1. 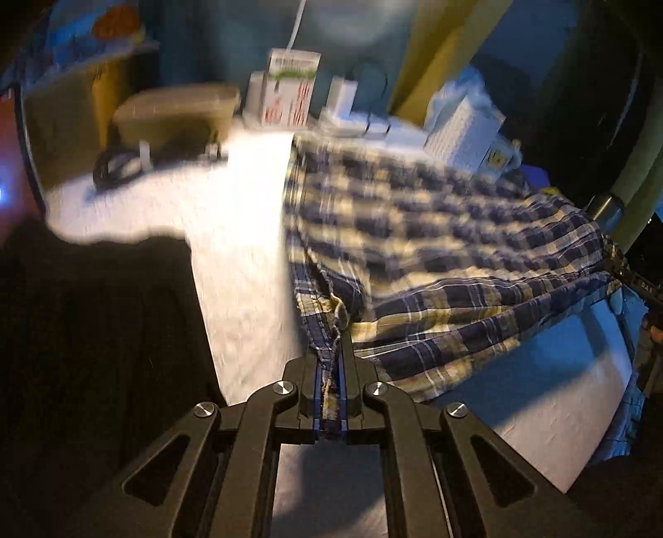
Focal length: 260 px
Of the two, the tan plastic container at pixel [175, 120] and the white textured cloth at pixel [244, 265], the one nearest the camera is the white textured cloth.
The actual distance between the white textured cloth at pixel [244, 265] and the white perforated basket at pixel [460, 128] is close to 37.9 centimetres.
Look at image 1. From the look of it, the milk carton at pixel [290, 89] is 25.9 centimetres from the camera.
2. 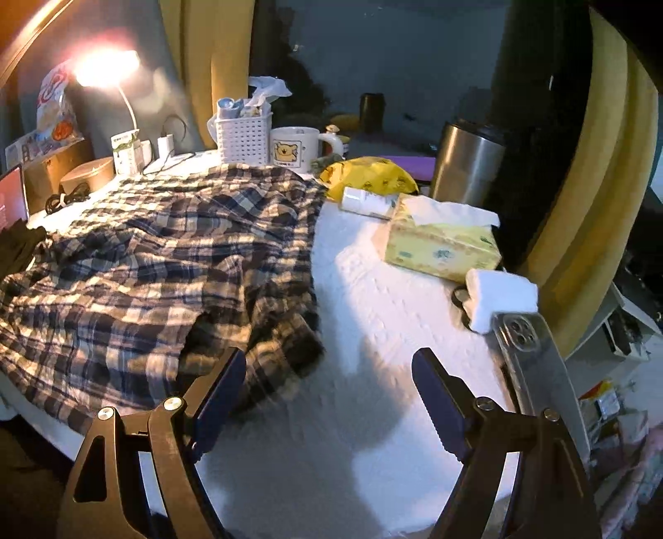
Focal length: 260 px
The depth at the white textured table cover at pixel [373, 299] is 23.0 centimetres.
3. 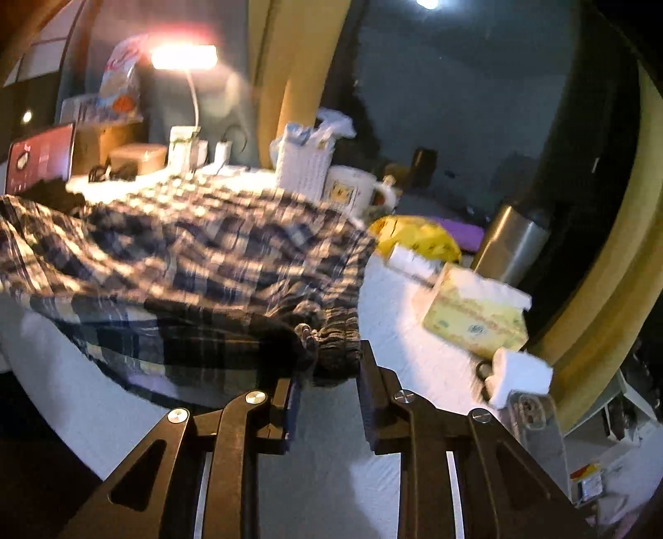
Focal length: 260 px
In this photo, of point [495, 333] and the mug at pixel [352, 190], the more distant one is the mug at pixel [352, 190].
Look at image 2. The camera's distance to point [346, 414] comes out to 15.3 centimetres.
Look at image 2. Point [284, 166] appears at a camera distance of 43.4 centimetres.
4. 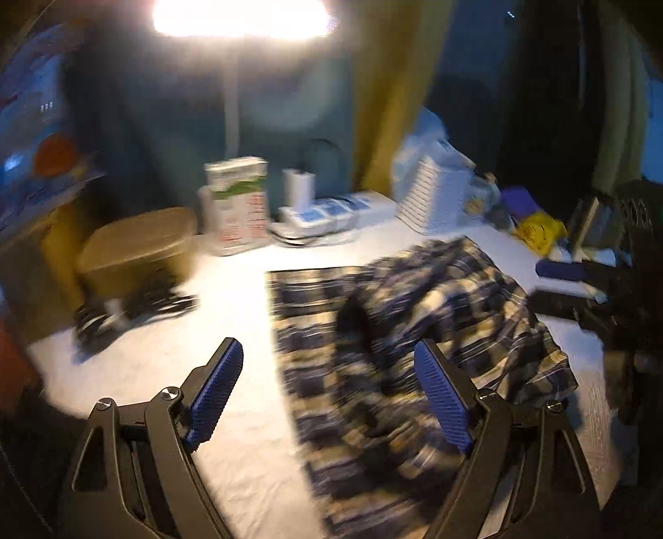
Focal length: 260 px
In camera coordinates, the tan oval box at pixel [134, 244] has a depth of 23.0 centimetres.
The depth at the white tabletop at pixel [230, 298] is 25.9 centimetres.
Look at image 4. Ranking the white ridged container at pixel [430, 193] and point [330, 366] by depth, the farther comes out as the white ridged container at pixel [430, 193].
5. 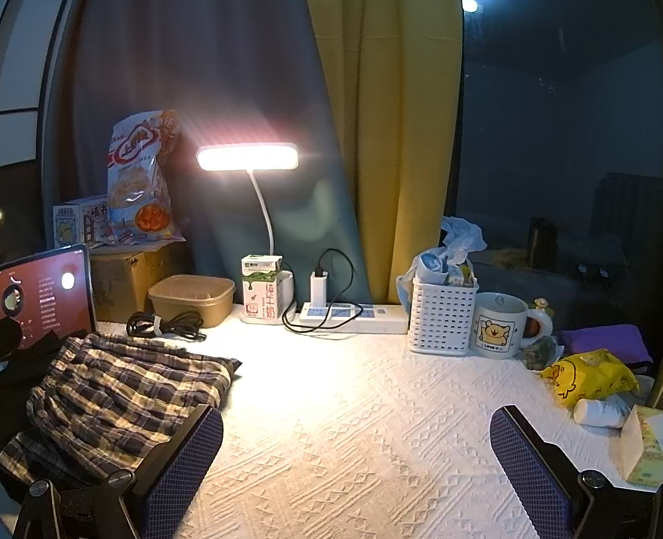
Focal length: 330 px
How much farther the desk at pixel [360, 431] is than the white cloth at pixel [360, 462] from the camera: 4.5 centimetres.
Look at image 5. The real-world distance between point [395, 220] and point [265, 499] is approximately 43.6 centimetres.
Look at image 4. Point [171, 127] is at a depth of 23.7 centimetres.
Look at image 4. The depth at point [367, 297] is 19.7 centimetres.
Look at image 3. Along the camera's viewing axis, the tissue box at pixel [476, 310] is 22.5 centimetres out.
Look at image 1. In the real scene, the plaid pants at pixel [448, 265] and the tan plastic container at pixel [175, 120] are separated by 30.6 centimetres, point to point.
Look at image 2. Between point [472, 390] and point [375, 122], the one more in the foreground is point [472, 390].
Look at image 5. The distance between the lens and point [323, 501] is 23.8 centimetres.
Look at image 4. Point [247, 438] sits 15.0 centimetres from the camera.
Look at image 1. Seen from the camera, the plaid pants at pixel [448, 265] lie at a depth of 19.0 centimetres.
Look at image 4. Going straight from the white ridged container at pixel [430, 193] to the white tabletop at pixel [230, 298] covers 30.7 centimetres.
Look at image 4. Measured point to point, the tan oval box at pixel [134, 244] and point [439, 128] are 49.7 centimetres apart.
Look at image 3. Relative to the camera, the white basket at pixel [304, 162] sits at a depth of 42.6 centimetres.
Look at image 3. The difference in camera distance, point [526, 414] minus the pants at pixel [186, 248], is -10.1 centimetres.
